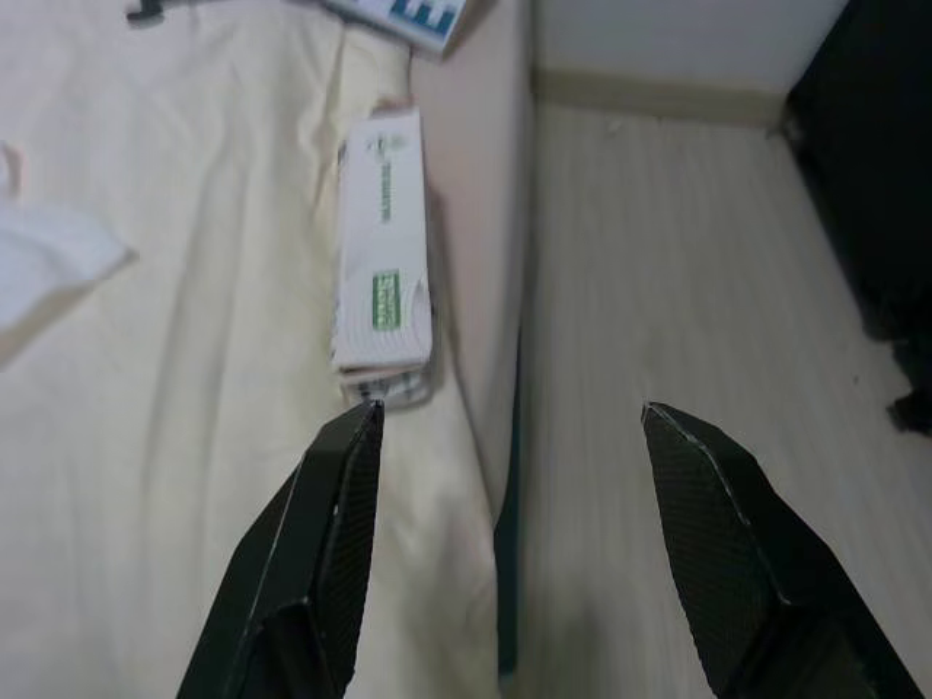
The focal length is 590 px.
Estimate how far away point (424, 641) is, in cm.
16.8
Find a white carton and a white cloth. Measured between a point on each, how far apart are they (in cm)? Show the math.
White carton: pixel (383, 335), depth ≈ 20.2 cm
White cloth: pixel (166, 404), depth ≈ 17.6 cm
Difference across the image ≈ 6.4 cm
Depth difference = 20.2 - 17.6 = 2.6 cm
Distance = √(difference across the image² + depth difference²) = √(6.4² + 2.6²) = 6.9 cm
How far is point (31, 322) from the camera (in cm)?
18.3
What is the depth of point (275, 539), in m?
0.075
